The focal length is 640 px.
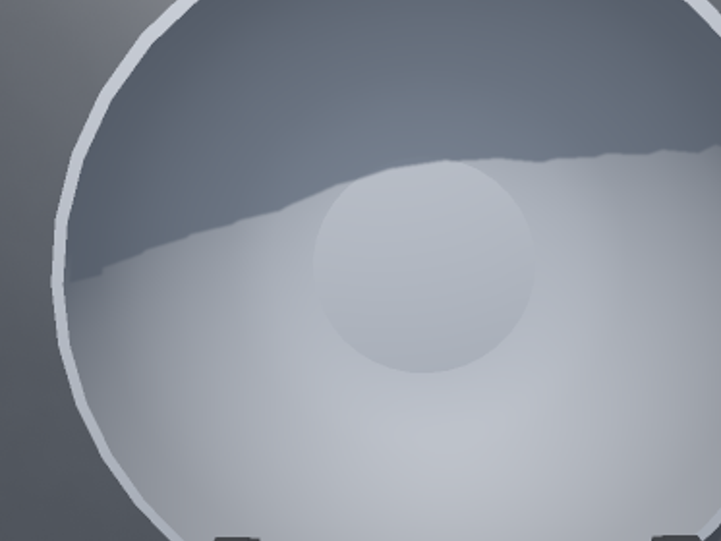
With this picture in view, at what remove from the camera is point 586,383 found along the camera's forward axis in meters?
0.210

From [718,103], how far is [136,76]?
139mm

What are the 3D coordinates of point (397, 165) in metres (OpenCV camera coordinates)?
(0.012, -0.035, 0.212)

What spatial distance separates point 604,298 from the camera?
0.207 m

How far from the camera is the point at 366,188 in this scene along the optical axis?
214 mm

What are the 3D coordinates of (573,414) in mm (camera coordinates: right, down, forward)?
(71, 48, 210)

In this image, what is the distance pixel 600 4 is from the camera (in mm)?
155

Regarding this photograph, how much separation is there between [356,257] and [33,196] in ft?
0.378

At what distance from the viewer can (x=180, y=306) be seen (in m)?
0.201

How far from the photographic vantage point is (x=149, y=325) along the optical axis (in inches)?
7.58

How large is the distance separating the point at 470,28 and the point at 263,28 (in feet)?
0.186

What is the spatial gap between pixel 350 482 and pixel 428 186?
10.3 centimetres

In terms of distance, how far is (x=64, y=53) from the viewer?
0.709 ft

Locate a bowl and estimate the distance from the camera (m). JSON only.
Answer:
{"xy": [439, 271], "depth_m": 0.219}

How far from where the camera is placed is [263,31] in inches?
6.65
